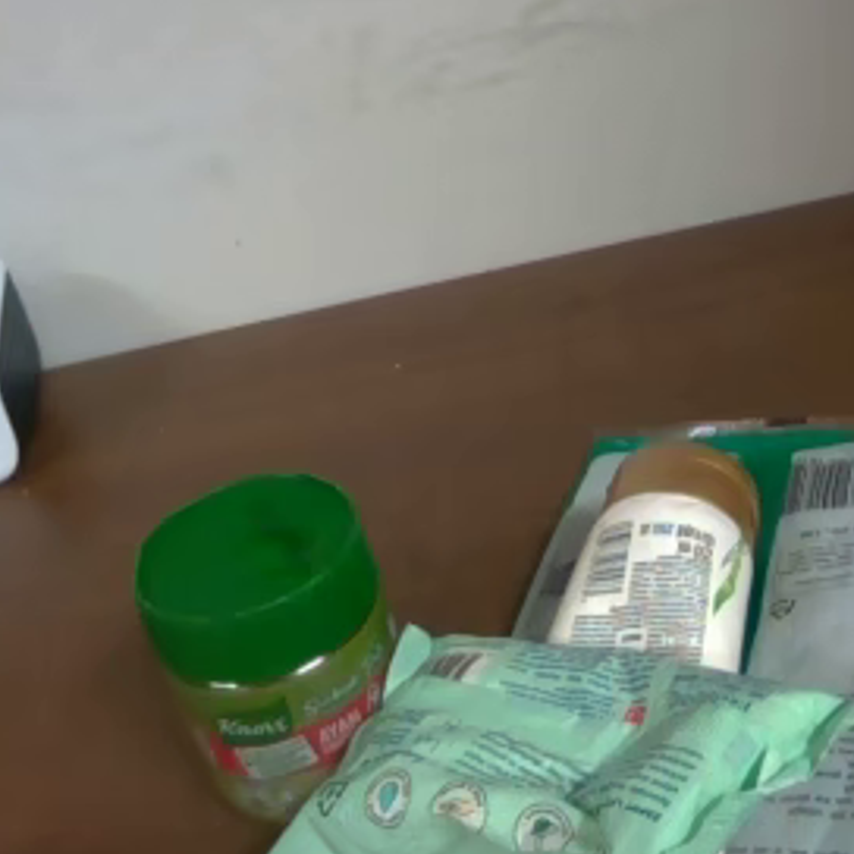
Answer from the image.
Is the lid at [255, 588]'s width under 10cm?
yes
